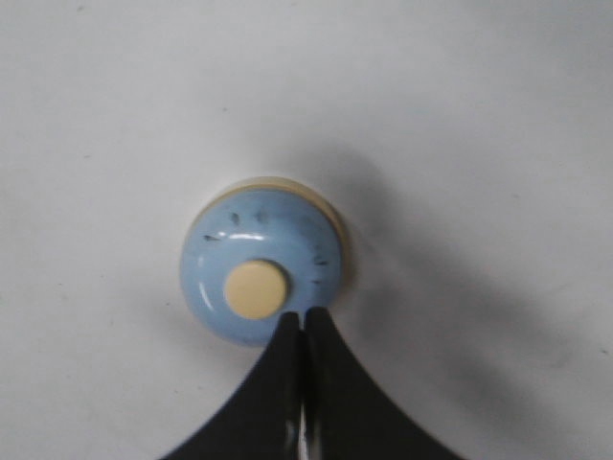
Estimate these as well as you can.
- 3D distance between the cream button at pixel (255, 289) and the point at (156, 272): 60 mm
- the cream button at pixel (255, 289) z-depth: 148 mm
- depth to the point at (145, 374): 198 mm
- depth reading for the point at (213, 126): 177 mm
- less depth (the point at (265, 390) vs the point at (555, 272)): the point at (265, 390)
